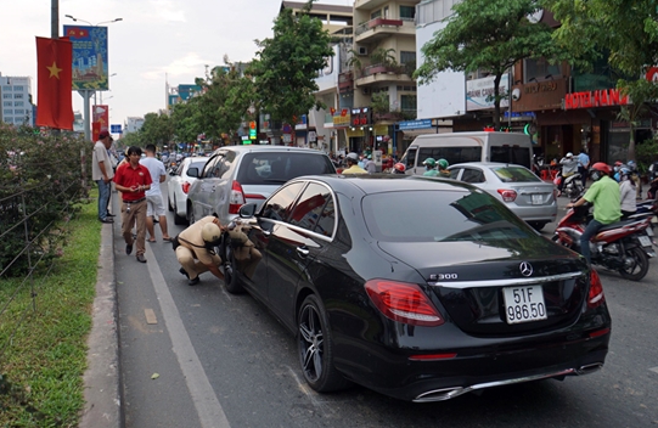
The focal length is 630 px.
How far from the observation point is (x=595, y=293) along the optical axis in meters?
4.09

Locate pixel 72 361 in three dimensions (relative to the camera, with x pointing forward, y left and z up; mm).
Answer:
(4755, 1941, -1117)

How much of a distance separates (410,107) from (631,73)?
101 ft

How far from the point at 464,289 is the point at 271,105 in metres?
30.8

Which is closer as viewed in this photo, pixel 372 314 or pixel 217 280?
pixel 372 314

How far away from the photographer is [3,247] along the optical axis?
7187mm

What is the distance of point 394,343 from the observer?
3573 mm

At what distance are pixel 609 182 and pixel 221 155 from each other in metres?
6.17

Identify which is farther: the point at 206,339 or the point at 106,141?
the point at 106,141

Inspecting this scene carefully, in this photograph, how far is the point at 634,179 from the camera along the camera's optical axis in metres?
11.9

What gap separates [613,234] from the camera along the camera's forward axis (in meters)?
8.38

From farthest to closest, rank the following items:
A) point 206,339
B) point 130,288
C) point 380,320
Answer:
point 130,288 > point 206,339 > point 380,320

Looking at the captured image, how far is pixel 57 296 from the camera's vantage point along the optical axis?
6.67 meters

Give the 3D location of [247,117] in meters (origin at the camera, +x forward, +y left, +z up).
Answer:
(56.01, 7.30, 8.67)

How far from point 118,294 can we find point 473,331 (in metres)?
5.16

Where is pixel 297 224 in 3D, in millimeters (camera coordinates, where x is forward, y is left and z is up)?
(5382, 272, -89)

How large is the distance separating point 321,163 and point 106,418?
20.9ft

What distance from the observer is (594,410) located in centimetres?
420

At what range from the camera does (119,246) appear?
36.5ft

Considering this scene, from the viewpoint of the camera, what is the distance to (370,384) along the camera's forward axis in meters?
3.77

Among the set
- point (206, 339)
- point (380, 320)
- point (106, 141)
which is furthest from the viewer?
point (106, 141)

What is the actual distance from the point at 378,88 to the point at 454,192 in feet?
141

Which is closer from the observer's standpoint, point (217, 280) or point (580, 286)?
point (580, 286)
